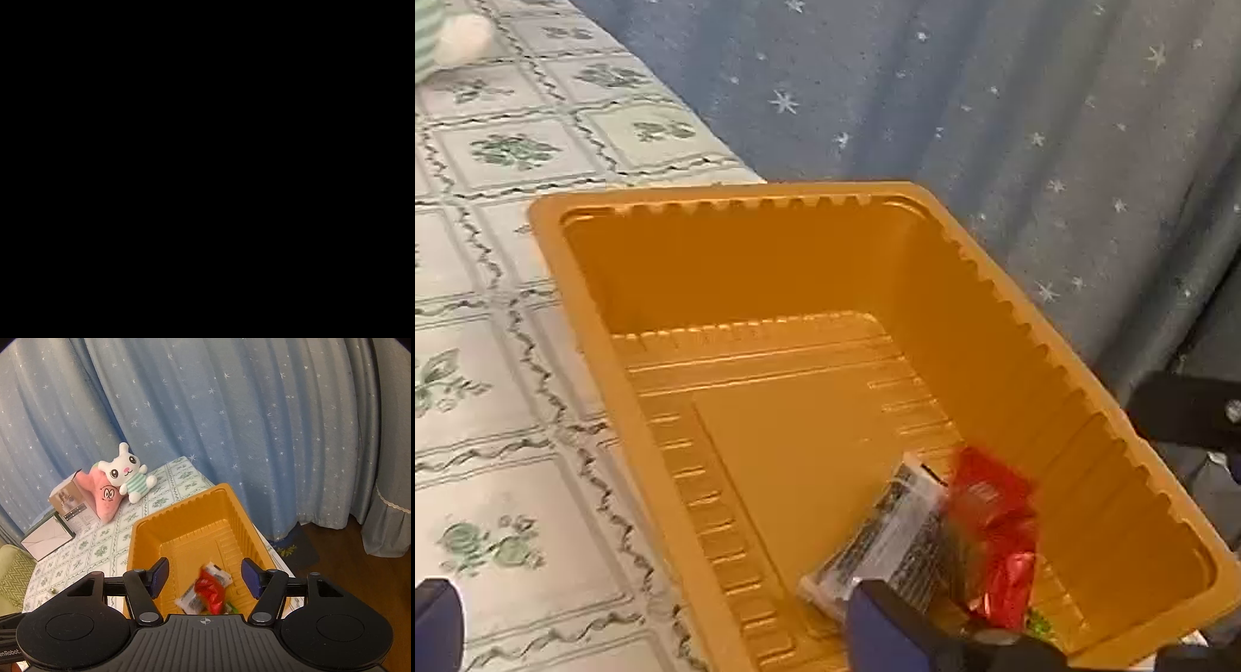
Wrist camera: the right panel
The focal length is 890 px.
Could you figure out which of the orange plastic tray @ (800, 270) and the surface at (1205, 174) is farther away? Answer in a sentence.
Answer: In this photo, of the orange plastic tray @ (800, 270) and the surface at (1205, 174), the more distant one is the surface at (1205, 174).
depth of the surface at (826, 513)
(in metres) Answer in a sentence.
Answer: The surface at (826, 513) sits 0.378m from the camera.
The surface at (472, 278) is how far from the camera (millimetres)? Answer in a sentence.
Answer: Measured from the camera, the surface at (472, 278) is 414mm away.
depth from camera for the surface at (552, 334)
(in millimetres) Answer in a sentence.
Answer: Looking through the camera, the surface at (552, 334) is about 407mm away.
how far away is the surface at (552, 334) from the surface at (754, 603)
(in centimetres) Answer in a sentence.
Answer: A string stretched from the surface at (754, 603) to the surface at (552, 334) would measure 16.5cm.
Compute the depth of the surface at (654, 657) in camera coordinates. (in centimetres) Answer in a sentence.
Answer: The estimated depth of the surface at (654, 657) from the camera is 29.9cm.
